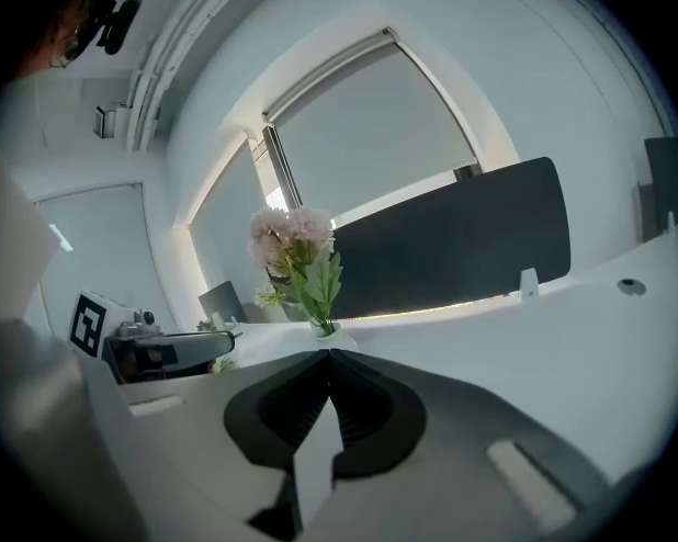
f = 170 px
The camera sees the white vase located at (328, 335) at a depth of 18.9 centimeters.
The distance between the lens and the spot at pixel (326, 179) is 61.5 centimeters.
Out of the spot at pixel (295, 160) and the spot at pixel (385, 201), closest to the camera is the spot at pixel (385, 201).
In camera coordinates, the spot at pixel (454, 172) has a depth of 47.1 centimeters.
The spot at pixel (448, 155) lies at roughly 41.2 centimeters from the camera.
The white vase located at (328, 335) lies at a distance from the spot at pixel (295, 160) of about 75.3 centimeters.
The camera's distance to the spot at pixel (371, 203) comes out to 57.7 centimeters.
